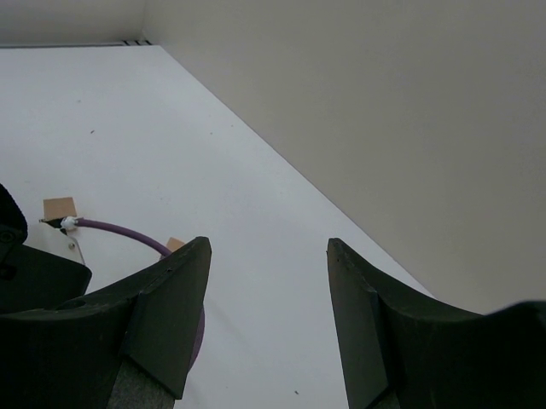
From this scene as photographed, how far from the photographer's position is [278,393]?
38.9 cm

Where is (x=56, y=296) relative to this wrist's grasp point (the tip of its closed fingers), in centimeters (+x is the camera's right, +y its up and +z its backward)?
(-11.7, -3.3, -3.3)

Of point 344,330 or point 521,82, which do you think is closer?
point 344,330

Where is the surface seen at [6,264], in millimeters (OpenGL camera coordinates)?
(-143, -33, -172)

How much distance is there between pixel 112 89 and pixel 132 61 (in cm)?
12.2

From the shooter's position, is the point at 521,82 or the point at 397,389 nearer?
the point at 397,389

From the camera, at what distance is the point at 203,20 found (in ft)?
2.286

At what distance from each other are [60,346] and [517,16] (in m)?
0.544

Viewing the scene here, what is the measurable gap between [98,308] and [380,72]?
550mm

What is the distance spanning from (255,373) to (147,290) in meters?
0.356

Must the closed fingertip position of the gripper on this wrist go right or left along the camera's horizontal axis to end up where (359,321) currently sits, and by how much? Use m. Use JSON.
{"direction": "right", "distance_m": 0.027}

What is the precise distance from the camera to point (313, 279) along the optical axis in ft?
1.733

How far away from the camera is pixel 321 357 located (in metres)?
0.444

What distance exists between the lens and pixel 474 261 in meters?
0.560

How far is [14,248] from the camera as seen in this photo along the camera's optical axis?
6.97 inches

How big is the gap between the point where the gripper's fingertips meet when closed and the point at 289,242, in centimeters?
41.1

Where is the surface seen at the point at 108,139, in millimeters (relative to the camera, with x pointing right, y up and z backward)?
(-274, 101, -531)

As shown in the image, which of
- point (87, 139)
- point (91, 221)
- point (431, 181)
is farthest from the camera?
point (431, 181)

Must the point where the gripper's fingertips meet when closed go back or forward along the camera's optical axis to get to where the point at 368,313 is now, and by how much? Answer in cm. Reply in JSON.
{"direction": "back", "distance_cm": 7.0}

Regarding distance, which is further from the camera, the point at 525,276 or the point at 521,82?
the point at 525,276

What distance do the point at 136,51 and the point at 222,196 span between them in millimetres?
431

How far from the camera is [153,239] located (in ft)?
1.474

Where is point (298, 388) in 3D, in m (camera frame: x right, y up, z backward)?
(0.021, -0.226, -0.402)

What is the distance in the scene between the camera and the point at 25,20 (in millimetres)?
616

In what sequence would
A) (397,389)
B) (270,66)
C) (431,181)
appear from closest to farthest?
(397,389) → (431,181) → (270,66)

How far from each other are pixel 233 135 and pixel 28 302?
1.794 ft

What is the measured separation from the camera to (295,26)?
584 mm
